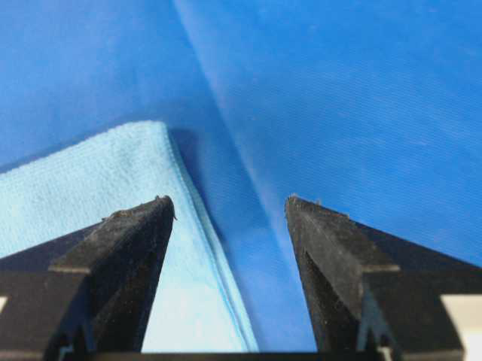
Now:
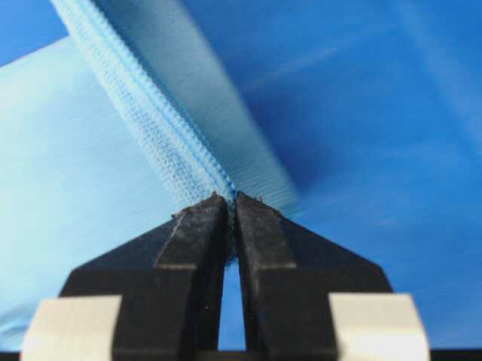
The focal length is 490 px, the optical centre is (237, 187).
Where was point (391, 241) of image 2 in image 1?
out of view
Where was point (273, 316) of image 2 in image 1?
on the gripper
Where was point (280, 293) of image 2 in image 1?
on the gripper
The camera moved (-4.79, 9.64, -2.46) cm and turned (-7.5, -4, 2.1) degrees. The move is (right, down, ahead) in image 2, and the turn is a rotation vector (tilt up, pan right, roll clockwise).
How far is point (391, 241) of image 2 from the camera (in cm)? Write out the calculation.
In image 1: out of view, so can't triangulate
Estimated depth: about 24.3 cm
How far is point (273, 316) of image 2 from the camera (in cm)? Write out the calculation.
In image 1: it moves with the camera, so can't triangulate
Estimated depth: about 7.3 cm
